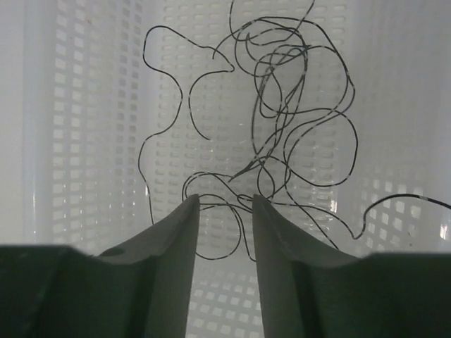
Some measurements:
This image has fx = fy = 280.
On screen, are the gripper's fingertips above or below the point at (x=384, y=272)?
Above.
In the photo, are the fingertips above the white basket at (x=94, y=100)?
No.
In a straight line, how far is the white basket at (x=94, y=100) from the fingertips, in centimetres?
Around 15.7 cm.
